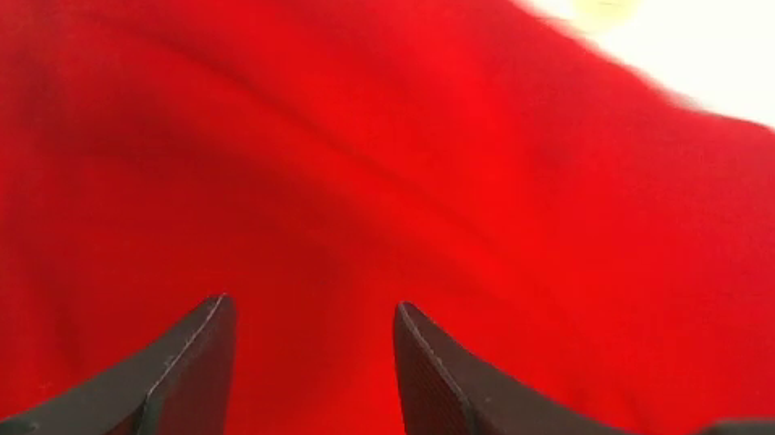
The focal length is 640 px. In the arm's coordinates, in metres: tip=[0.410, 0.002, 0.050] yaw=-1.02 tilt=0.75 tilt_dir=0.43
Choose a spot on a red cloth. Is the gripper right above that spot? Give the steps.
Red cloth: pixel (209, 86)
Going straight down, the gripper lands at: (296, 287)
Error right in the picture ~ -0.024 m
Error up in the picture ~ 0.055 m
Picture right, in the arm's axes = (cos(yaw), sin(yaw)) = (cos(-1.02), sin(-1.02)) = (0.523, -0.852)
Picture up, in the arm's axes = (-sin(yaw), cos(yaw)) = (0.852, 0.523)
Move = error right * picture right + error up * picture up = -0.024 * (0.523, -0.852) + 0.055 * (0.852, 0.523) = (0.034, 0.049) m
New position = tip + move = (0.410, 0.002) + (0.034, 0.049) = (0.444, 0.051) m
Distance to move = sqrt(0.034**2 + 0.049**2) = 0.060 m
Lined up (within 0.02 m)? 0.060 >= 0.02, so no
